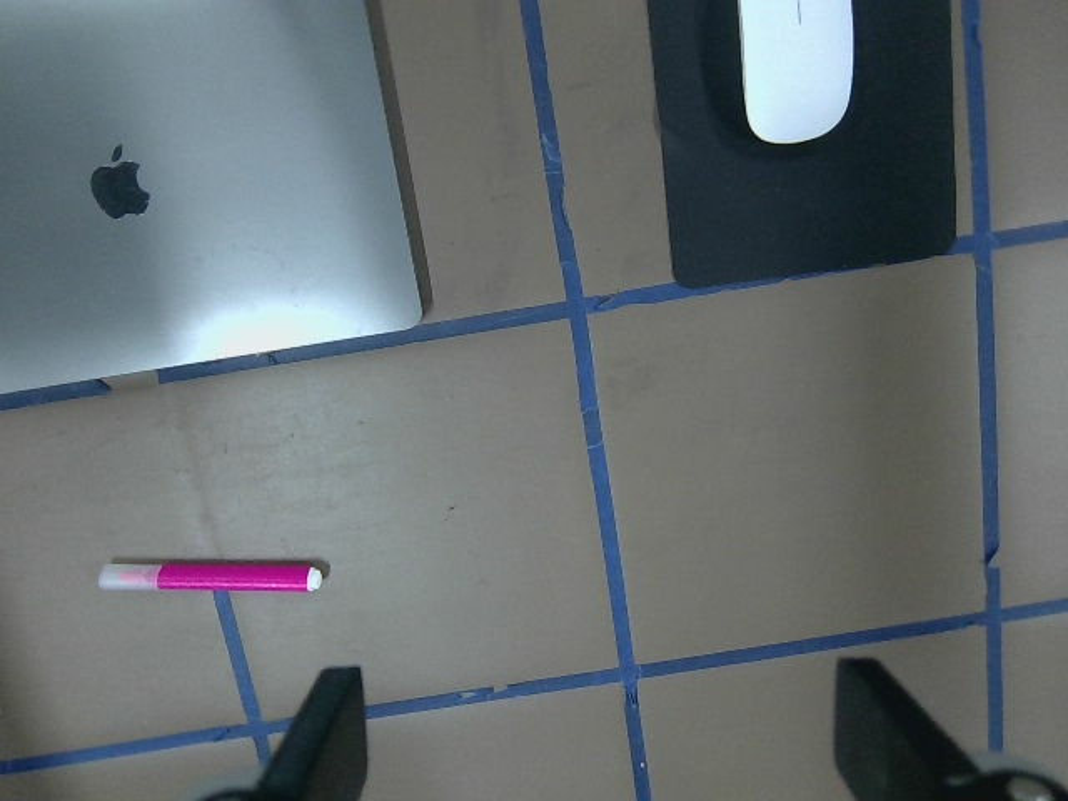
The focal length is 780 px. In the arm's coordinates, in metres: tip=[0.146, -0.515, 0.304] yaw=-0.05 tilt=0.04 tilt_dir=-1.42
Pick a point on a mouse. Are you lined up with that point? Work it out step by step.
Mouse: at (796, 75)
Spot straight below the gripper: (554, 420)
Gap right in the picture ~ 0.130 m
Gap up in the picture ~ 0.187 m
Picture right, in the arm's axes = (cos(yaw), sin(yaw)) = (cos(-0.05), sin(-0.05)) = (0.999, -0.050)
Picture up, in the arm's axes = (-sin(yaw), cos(yaw)) = (0.050, 0.999)
Move = gap right * picture right + gap up * picture up = 0.130 * (0.999, -0.050) + 0.187 * (0.050, 0.999) = (0.139, 0.180) m
New position = tip + move = (0.146, -0.515) + (0.139, 0.180) = (0.285, -0.335) m
Length of the move = sqrt(0.139**2 + 0.180**2) = 0.227 m
Lined up (within 0.02 m)? 0.227 >= 0.02, so no
